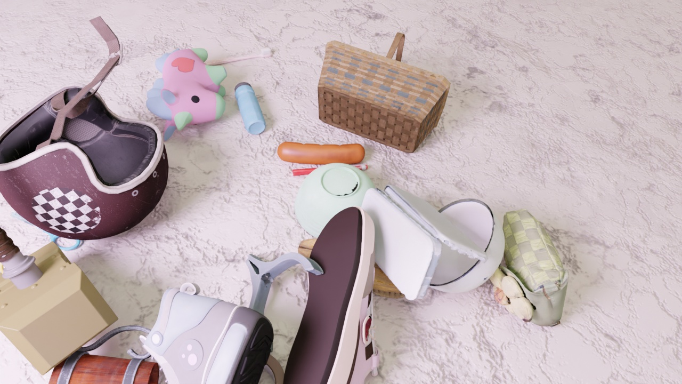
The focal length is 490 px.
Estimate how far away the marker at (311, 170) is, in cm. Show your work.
Edge pixels: (292, 172), (368, 167)
Actual size across the view ≈ 14.1 cm
Size in pixels = √((368 − 292)² + (172 − 167)²) = 76 px
Distance from the camera = focal length × actual size ÷ size in pixels = 490 × 14.1 ÷ 76 = 90.9 cm
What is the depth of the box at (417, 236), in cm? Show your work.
Edge pixels: (387, 185), (473, 264)
Actual size across the view ≈ 17.1 cm
Size in pixels = √((473 − 387)² + (264 − 185)²) = 117 px
Distance from the camera = focal length × actual size ÷ size in pixels = 490 × 17.1 ÷ 117 = 71.6 cm
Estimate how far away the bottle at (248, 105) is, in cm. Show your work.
Edge pixels: (241, 82), (258, 134)
Actual size across the view ≈ 11.0 cm
Size in pixels = √((258 − 241)² + (134 − 82)²) = 55 px
Distance from the camera = focal length × actual size ÷ size in pixels = 490 × 11.0 ÷ 55 = 98.0 cm
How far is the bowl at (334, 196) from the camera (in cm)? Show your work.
Edge pixels: (296, 218), (363, 171)
Actual size across the view ≈ 14.1 cm
Size in pixels = √((363 − 296)² + (218 − 171)²) = 82 px
Distance from the camera = focal length × actual size ÷ size in pixels = 490 × 14.1 ÷ 82 = 84.3 cm
